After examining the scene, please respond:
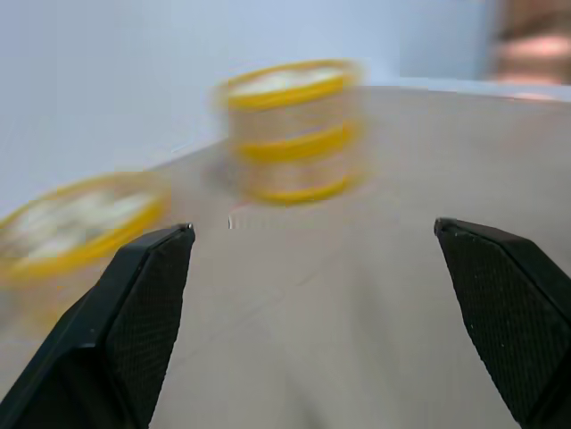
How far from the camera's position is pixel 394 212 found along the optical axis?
0.35m

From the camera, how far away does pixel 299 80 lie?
15.66 inches

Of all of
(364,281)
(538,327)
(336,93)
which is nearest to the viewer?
(538,327)

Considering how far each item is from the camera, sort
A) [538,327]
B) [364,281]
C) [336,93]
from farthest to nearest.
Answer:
[336,93] → [364,281] → [538,327]

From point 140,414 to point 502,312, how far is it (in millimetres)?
75

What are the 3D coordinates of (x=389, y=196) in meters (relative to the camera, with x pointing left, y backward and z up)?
(-0.113, -0.385, 0.021)

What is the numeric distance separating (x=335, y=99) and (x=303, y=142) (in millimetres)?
55

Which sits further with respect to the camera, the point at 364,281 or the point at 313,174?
the point at 313,174

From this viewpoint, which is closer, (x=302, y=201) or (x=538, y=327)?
(x=538, y=327)

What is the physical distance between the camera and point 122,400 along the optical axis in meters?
0.06

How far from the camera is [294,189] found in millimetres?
383

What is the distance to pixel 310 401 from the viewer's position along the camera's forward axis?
19.9 cm

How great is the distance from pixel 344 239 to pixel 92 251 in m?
0.21

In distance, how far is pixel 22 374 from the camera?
5.3 cm

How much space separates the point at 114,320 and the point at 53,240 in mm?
295

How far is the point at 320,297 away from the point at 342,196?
0.16 meters

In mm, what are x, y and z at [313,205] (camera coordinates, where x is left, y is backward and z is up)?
(-32, -398, 12)

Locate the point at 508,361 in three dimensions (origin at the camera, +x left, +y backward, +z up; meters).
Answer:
(-0.045, -0.070, -0.030)

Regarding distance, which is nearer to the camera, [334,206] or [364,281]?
[364,281]

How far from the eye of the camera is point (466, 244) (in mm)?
86

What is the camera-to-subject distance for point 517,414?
0.07 meters

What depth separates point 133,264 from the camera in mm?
70
